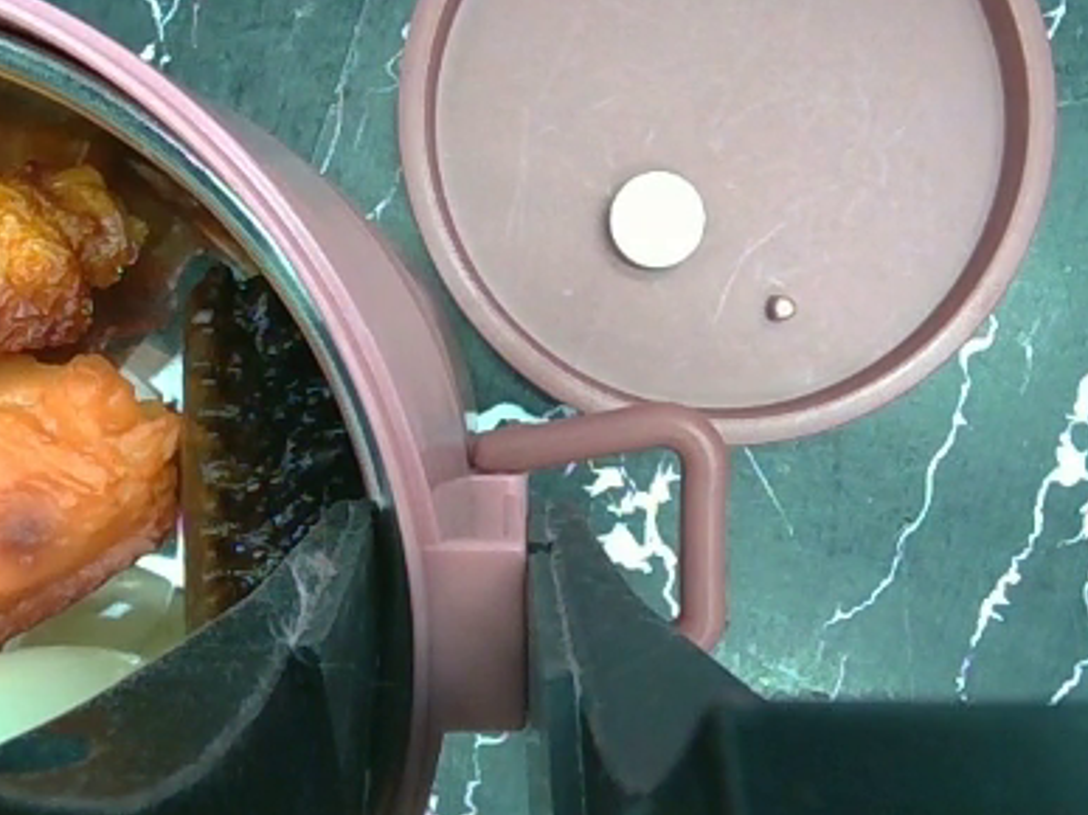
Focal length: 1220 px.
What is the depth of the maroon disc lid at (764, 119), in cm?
27.5
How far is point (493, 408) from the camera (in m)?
0.288
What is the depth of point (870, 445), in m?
0.287
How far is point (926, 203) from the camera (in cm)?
27.9
